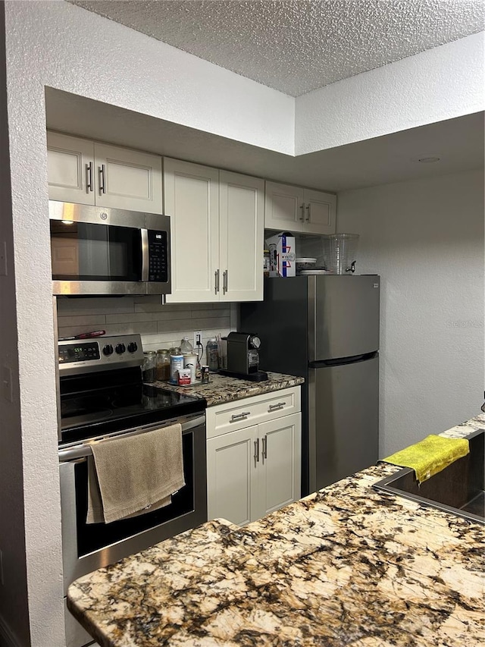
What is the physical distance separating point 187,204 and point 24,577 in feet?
5.97

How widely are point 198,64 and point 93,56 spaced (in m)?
0.50

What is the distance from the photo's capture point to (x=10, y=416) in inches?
69.7

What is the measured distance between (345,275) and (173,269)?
110 centimetres

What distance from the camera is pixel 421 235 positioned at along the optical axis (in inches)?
122

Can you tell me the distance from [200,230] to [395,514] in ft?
6.21

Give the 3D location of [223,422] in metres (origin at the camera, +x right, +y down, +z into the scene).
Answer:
(-0.10, 0.51, 2.48)

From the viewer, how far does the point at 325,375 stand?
291cm

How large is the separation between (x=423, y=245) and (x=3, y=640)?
9.78 feet

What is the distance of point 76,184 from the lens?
2.12 meters

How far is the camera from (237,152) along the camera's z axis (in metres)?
2.45

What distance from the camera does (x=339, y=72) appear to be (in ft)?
7.36

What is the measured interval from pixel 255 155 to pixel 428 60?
0.89 meters

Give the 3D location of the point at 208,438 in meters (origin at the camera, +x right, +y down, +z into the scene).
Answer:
(-0.17, 0.57, 2.41)

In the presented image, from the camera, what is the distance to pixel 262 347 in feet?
10.3

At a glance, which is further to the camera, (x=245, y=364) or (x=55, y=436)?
(x=245, y=364)

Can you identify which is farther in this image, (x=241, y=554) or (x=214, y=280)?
(x=214, y=280)

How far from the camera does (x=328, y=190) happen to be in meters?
3.42

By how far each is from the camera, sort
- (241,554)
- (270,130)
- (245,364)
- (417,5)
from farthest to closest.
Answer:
(245,364), (270,130), (417,5), (241,554)

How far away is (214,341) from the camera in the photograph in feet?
10.3

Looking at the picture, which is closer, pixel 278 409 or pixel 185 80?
pixel 185 80

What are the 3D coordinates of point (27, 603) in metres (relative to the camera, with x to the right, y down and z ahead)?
(-0.77, 1.00, 1.74)

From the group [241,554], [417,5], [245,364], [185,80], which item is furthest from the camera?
[245,364]
